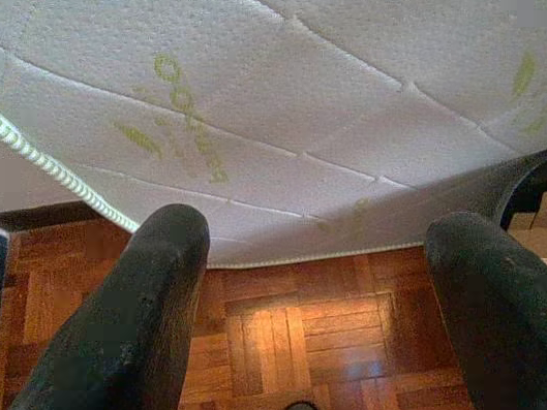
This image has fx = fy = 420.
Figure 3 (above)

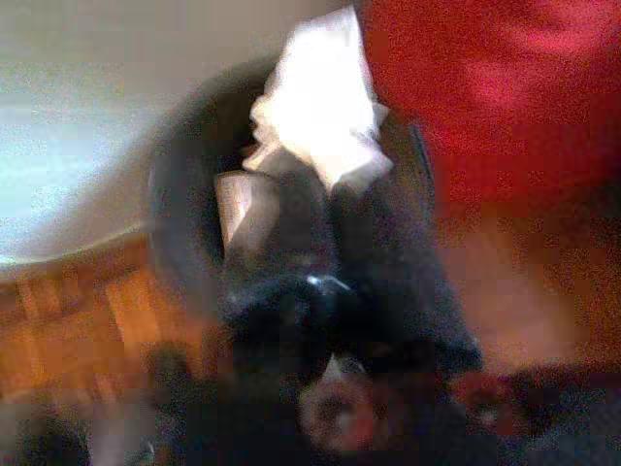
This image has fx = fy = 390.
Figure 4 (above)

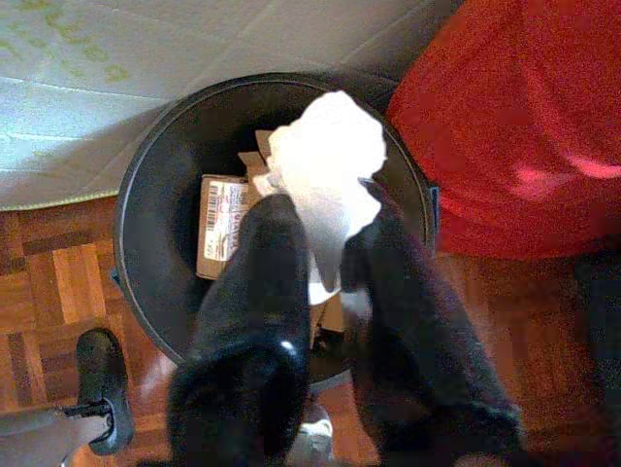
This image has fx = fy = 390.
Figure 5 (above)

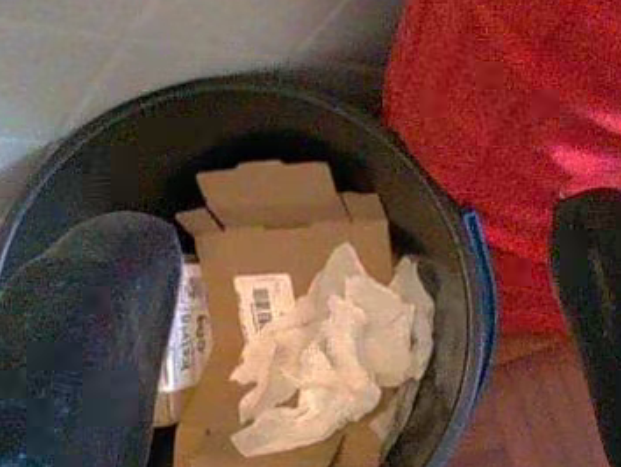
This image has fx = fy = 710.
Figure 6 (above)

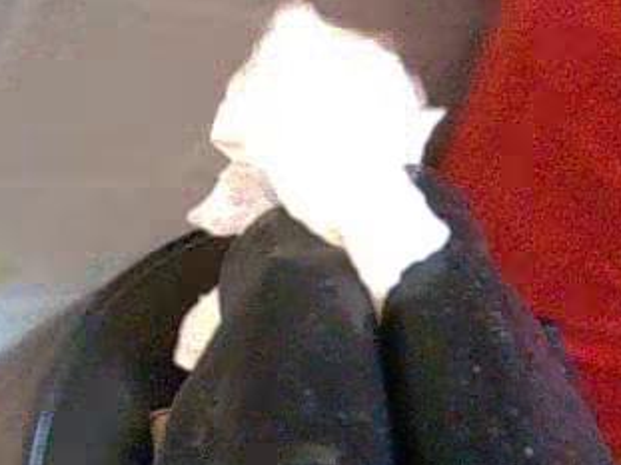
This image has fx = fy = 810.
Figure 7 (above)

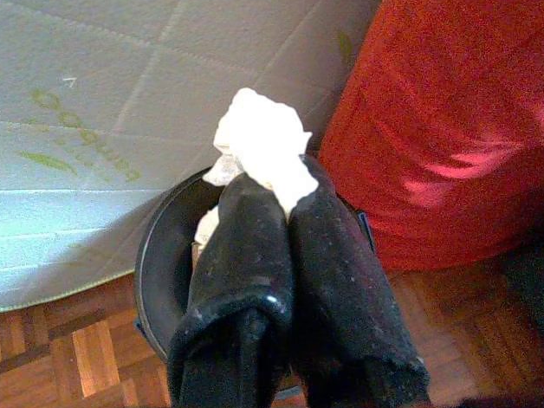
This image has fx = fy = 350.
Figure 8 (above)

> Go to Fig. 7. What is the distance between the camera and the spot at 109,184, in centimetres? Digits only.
33.7
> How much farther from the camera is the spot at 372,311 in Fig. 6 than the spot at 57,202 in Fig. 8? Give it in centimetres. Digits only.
14.0
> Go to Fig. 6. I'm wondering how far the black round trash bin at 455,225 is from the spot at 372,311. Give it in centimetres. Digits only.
14.2
